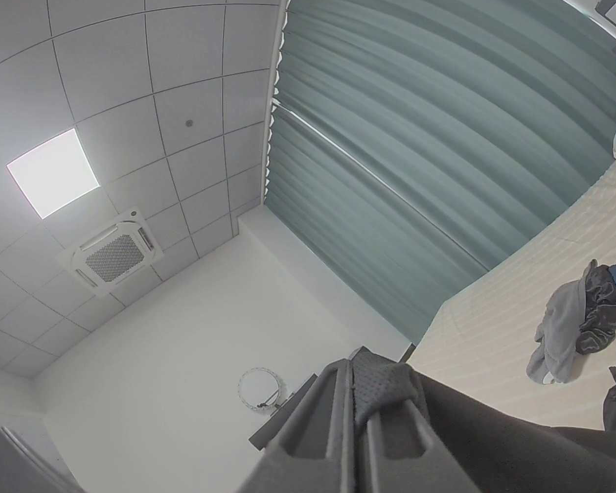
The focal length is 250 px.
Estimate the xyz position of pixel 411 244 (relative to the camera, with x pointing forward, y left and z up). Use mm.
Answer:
(2141, -920, 11)

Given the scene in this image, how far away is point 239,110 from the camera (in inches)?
89.75

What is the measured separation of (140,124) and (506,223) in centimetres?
279.4

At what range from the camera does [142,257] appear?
2.678 meters

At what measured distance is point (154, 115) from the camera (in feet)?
5.657

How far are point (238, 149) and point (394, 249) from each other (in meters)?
1.967

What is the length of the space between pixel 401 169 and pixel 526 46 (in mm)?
1190

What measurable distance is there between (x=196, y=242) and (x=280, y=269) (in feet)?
3.802

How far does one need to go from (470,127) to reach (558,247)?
918 mm

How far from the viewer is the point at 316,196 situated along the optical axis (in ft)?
9.057

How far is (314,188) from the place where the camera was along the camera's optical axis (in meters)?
2.718

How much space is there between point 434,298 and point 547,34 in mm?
2276

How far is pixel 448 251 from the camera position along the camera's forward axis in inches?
73.74

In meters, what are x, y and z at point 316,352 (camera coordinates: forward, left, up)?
(3.107, -0.088, -1.340)

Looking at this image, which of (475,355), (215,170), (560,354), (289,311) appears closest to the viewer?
(560,354)

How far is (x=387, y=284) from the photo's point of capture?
2684mm

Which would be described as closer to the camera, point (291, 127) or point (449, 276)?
point (449, 276)

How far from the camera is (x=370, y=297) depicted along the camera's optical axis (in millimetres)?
3084

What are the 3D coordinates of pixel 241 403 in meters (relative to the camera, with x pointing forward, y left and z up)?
(2.715, 0.815, -1.821)

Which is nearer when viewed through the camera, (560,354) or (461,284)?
(560,354)

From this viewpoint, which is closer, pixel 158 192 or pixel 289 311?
pixel 158 192

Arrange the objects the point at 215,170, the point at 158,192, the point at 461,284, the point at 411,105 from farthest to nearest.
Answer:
1. the point at 215,170
2. the point at 158,192
3. the point at 461,284
4. the point at 411,105

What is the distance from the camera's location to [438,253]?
77.24 inches
